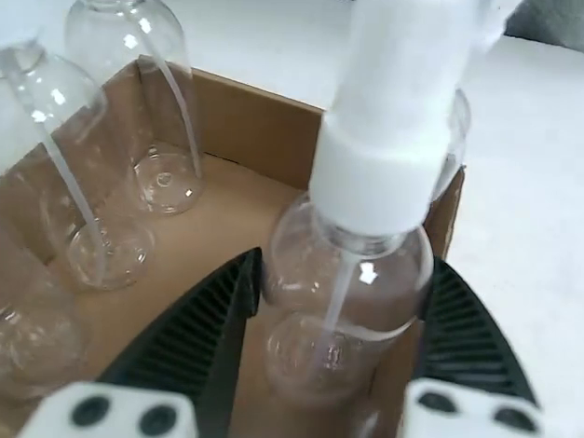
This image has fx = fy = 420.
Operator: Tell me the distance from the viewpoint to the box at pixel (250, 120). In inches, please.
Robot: About 8.5in from the camera.
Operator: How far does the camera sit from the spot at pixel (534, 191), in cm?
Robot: The spot at pixel (534, 191) sits about 25.7cm away.
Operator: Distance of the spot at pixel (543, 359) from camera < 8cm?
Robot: No
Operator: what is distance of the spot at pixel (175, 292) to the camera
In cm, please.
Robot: That's 19.9cm.
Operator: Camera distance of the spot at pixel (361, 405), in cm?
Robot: Roughly 17.3cm from the viewpoint.
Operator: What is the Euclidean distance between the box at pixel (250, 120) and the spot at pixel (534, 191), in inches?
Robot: Close to 7.0in.
